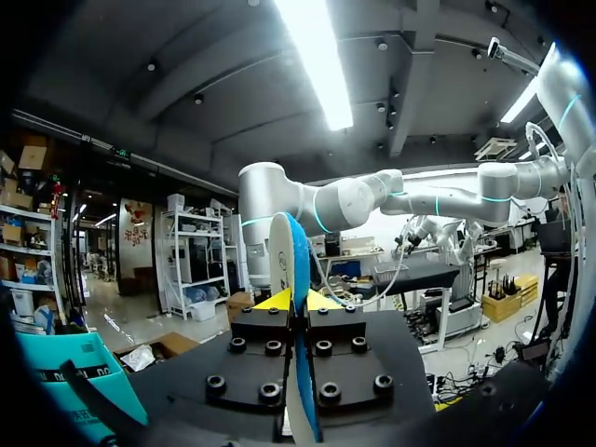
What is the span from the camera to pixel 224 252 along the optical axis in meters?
3.76

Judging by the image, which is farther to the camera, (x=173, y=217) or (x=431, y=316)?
(x=173, y=217)

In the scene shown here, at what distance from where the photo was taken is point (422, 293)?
6.361 ft

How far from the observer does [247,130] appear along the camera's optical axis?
3447 mm

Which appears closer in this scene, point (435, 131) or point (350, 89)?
point (350, 89)

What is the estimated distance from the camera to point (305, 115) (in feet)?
10.39

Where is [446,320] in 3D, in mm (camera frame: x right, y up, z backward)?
(1226, -856, -1139)

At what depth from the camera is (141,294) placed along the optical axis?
7.291ft

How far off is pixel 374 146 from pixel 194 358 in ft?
16.23

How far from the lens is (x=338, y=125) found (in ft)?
7.27

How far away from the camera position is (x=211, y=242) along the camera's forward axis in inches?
148.23

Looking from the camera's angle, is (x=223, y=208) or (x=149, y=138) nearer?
(x=149, y=138)

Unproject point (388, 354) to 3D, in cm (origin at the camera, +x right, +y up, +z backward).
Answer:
(24.4, -37.4, -40.6)

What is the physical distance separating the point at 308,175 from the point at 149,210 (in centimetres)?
371.2

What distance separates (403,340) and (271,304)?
0.60 m

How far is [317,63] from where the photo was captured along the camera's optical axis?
4.128 feet

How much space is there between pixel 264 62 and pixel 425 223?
258.2 centimetres

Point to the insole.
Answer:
(292, 261)
